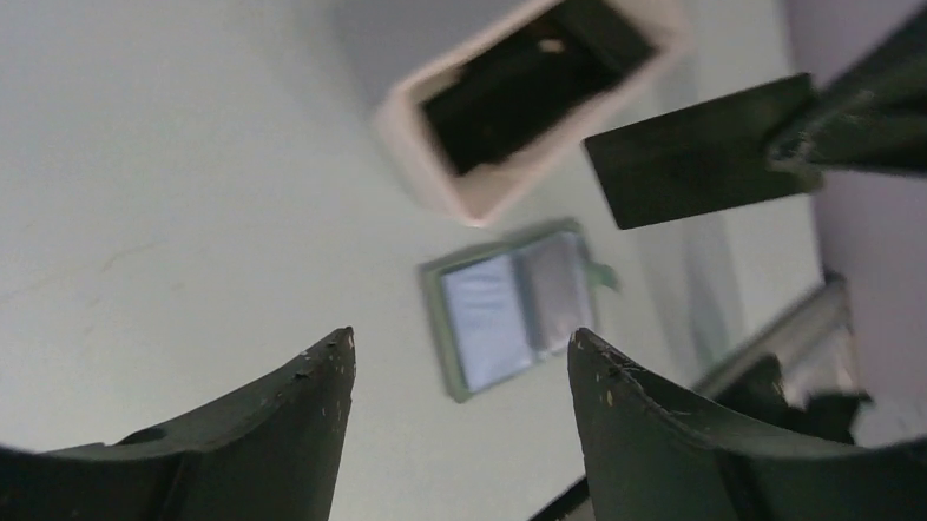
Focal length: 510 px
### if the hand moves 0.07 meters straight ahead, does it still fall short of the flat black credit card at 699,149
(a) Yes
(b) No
(a) Yes

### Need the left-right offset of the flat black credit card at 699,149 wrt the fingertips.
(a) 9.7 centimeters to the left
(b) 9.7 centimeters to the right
(b) 9.7 centimeters to the right

